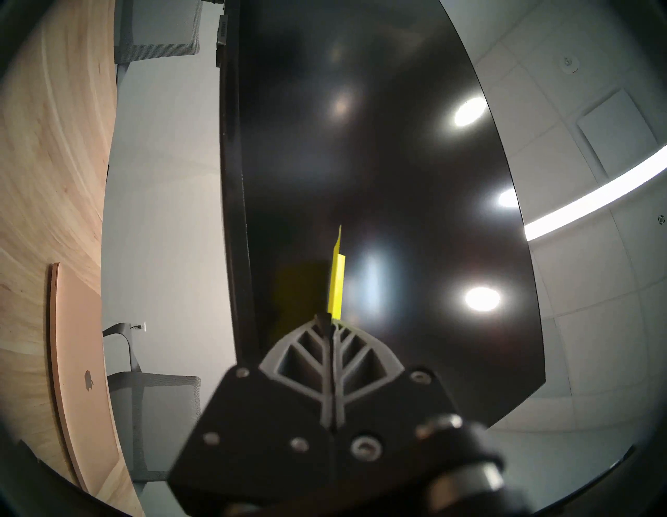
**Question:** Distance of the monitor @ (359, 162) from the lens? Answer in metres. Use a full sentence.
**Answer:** Measured from the camera, the monitor @ (359, 162) is 0.224 metres away.

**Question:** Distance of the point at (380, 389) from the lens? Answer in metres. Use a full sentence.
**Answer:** Measured from the camera, the point at (380, 389) is 0.069 metres away.

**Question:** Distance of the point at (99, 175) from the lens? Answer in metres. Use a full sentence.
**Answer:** Measured from the camera, the point at (99, 175) is 0.446 metres away.

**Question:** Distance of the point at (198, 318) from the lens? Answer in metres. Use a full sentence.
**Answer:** Measured from the camera, the point at (198, 318) is 2.074 metres away.

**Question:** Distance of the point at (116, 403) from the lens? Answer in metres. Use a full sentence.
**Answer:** Measured from the camera, the point at (116, 403) is 0.793 metres away.

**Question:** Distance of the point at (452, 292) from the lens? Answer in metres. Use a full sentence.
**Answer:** Measured from the camera, the point at (452, 292) is 0.240 metres away.

